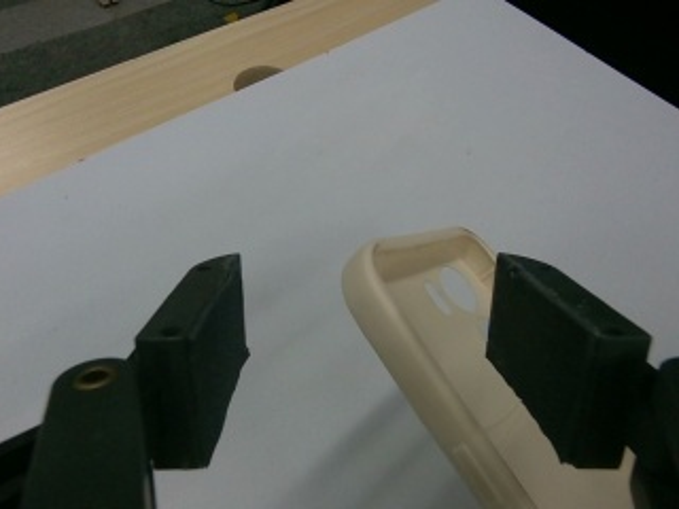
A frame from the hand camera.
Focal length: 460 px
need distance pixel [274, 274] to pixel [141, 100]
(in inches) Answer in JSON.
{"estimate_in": 7}
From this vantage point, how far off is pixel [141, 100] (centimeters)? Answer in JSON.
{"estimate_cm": 34}
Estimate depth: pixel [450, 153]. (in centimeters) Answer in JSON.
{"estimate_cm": 32}
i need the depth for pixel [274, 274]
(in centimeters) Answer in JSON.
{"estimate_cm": 25}
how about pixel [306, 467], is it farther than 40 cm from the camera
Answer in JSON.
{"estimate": false}
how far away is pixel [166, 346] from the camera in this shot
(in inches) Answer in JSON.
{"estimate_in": 3}
